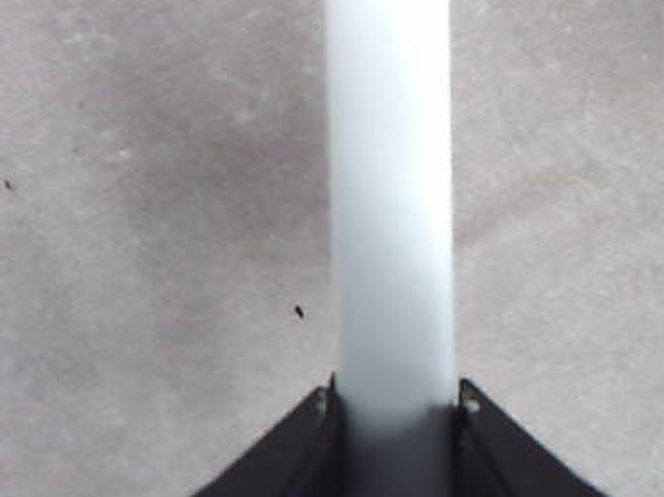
dist the spot at pixel column 428, row 47 to the spot at pixel column 604, row 389, in millimeters? Use a full sentence.
Answer: The estimated distance from the spot at pixel column 604, row 389 to the spot at pixel column 428, row 47 is 234mm.
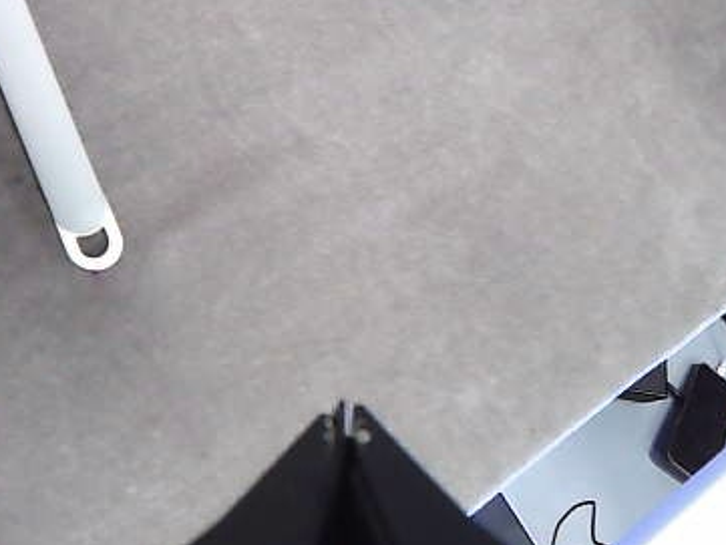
dist the spot at pixel column 626, row 294 to the spot at pixel column 55, row 103, in millimeters? Use a full sentence.
Answer: The estimated distance from the spot at pixel column 55, row 103 to the spot at pixel column 626, row 294 is 243mm.
